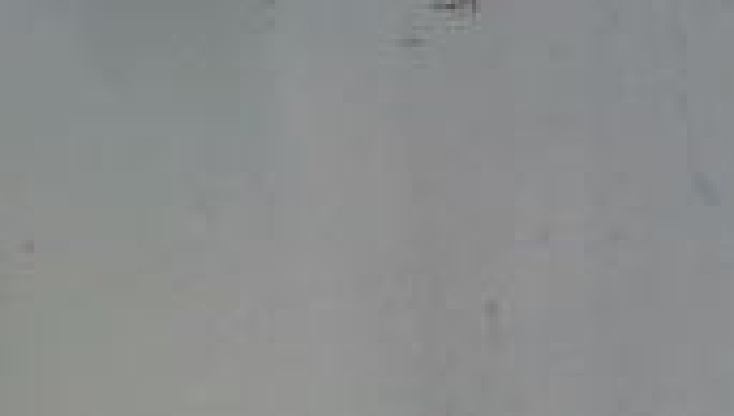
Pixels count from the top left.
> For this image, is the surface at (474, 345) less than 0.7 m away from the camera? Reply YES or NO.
YES
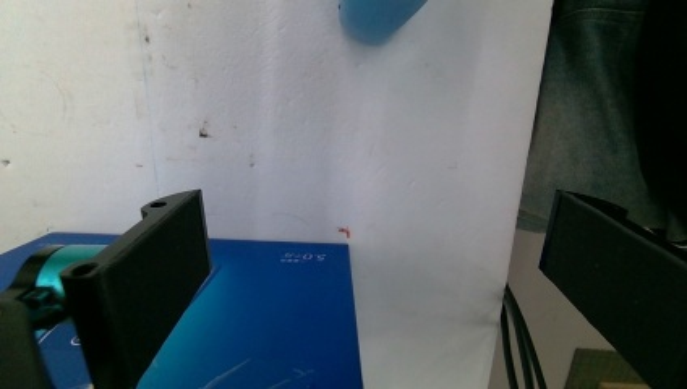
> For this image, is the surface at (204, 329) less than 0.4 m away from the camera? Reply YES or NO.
YES
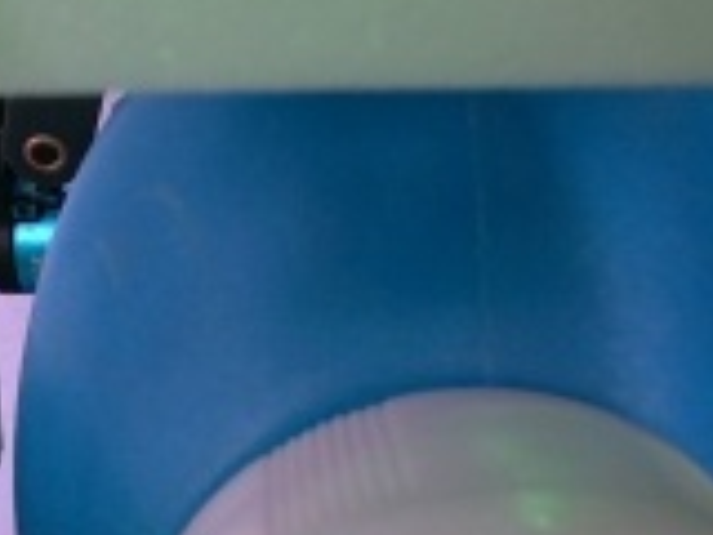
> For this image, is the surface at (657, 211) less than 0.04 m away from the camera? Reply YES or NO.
NO
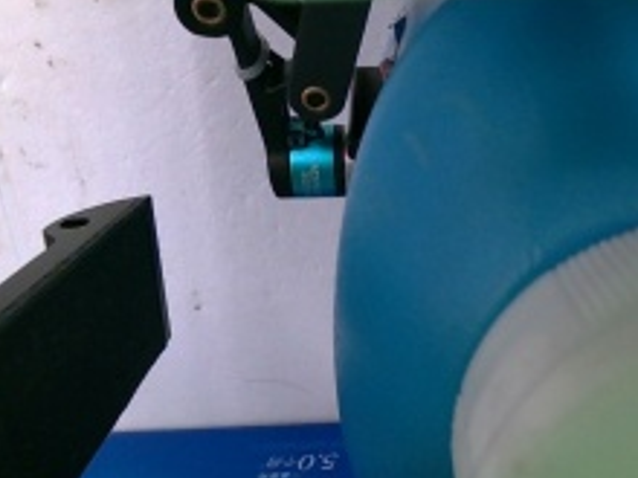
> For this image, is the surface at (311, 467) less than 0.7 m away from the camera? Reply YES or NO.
YES
